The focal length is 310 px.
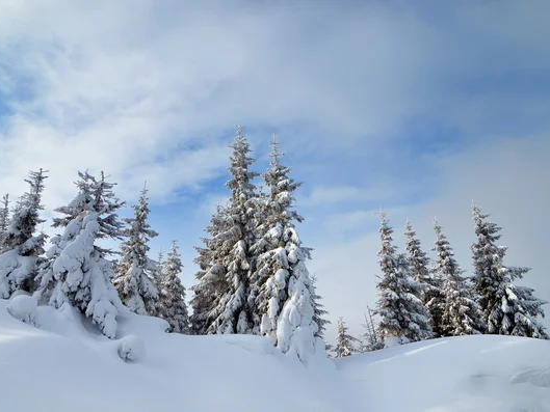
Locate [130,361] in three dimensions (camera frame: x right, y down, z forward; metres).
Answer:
(-4.18, 4.50, 8.72)

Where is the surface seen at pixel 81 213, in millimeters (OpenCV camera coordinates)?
(-9534, 356, 14795)

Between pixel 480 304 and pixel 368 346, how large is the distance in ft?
34.9

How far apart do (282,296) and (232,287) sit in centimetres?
538

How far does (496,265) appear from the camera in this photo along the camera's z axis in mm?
25208

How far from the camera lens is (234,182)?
879 inches

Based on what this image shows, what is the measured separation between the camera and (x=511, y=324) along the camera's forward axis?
2390cm

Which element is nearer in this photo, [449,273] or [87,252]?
[87,252]

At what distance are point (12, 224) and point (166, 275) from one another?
41.8 feet

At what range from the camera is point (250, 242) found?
2104cm

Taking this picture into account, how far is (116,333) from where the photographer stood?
12384 millimetres

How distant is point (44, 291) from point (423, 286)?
2436 cm

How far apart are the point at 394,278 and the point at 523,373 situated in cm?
1140

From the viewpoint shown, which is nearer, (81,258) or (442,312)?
(81,258)

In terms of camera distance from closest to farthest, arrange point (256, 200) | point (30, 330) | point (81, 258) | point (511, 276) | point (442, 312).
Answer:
point (30, 330) < point (81, 258) < point (256, 200) < point (511, 276) < point (442, 312)

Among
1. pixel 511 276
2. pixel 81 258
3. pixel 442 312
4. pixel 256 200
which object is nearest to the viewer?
pixel 81 258

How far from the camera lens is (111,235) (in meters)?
15.5

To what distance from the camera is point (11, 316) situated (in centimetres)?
888

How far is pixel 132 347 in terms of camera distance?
8.86 m

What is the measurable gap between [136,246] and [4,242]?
7.44m

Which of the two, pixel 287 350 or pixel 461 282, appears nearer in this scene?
pixel 287 350

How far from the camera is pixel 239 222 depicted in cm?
2123

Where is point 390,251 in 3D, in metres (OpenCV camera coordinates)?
(8.98, 3.57, 24.44)
